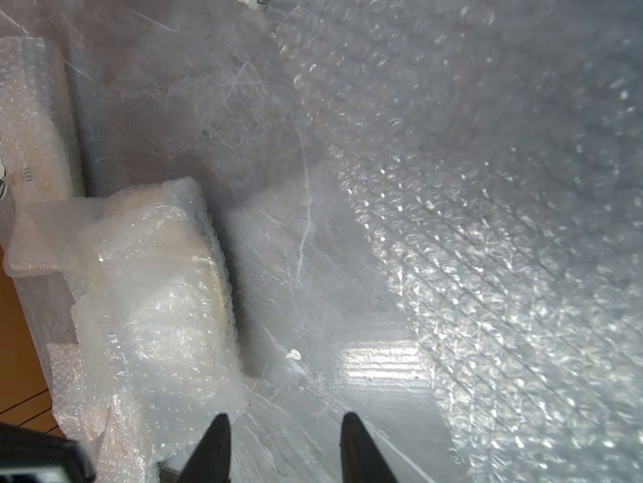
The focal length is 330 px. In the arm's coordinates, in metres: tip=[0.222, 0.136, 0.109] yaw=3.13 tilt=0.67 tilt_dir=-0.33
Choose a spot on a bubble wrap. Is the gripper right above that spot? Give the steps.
Bubble wrap: pixel (532, 102)
Where the gripper would land: (404, 307)
Gap right in the image ≈ 0.040 m
Gap up in the image ≈ 0.090 m
Image right, in the arm's axes = (cos(yaw), sin(yaw)) = (cos(3.13), sin(3.13)) = (-1.000, 0.012)
Image up, in the arm's axes = (-sin(yaw), cos(yaw)) = (-0.012, -1.000)
Move = gap right · image right + gap up · image up = 0.040 · (-1.000, 0.012) + 0.090 · (-0.012, -1.000) = (-0.041, -0.090) m
Goal = tip + move = (0.222, 0.136) + (-0.041, -0.090) = (0.181, 0.046) m
Length of the move = √((-0.041)² + (-0.090)²) = 0.099 m
Lined up (within 0.02 m)? 0.099 ≥ 0.02, so no
